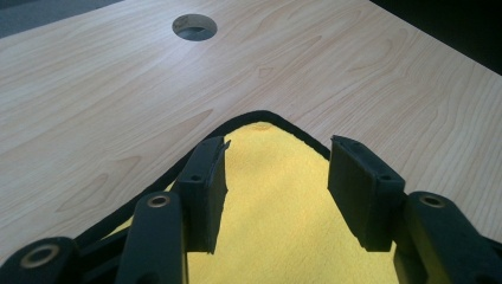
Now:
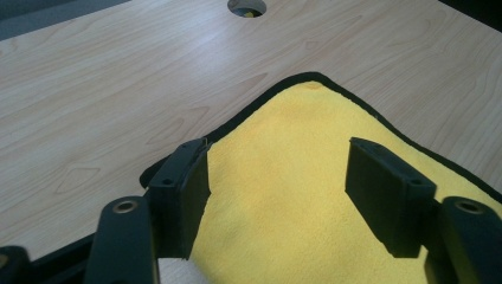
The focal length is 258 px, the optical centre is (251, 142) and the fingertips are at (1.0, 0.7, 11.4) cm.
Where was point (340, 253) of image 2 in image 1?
out of view
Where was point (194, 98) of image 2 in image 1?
[123, 146]
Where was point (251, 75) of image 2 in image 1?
[194, 112]
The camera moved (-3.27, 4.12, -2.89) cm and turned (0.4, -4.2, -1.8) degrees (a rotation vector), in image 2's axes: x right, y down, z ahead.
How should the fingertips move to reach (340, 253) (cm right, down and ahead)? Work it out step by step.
Same point in image 1: out of view, so can't triangulate
Depth ~ 16.8 cm
Right of the camera = (x - centre x) * depth / focal length = (340 - 251) * 16.8 / 258 = 5.8 cm
Down from the camera = (y - centre y) * depth / focal length = (253 - 142) * 16.8 / 258 = 7.2 cm
Offset = (right, down, depth) - fingertips = (5.8, 7.2, 16.8) - (1.0, 0.7, 11.4) = (4.8, 6.5, 5.4) cm
Between the fingers? no
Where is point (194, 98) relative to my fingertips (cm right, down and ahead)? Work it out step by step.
Same point in image 1: (123, 146)
Lens distortion: small
With the camera's turn undone = (123, 146) rotated by (-0.4, 4.2, 1.8) degrees = (146, 144)
Shift in x = 146 - 194 = -48 px
Pixels from centre = 146 - 251 = -105 px
Depth = (focal length * move right - pixels from centre * move ahead) / shift = (258 * (-3.27) - (-105) * (-2.89)) / (-48) = (-843.66 - 303.45) / (-48) = -1147.11 / (-48) = 23.9 cm
Right of the camera = (x - centre x) * depth / focal length = (194 - 251) * 23.9 / 258 = -5.3 cm
Down from the camera = (y - centre y) * depth / focal length = (98 - 142) * 23.9 / 258 = -4.1 cm
Offset = (right, down, depth) - fingertips = (-5.3, -4.1, 23.9) - (1.0, 0.7, 11.4) = (-6.3, -4.8, 12.5) cm
Between the fingers? no
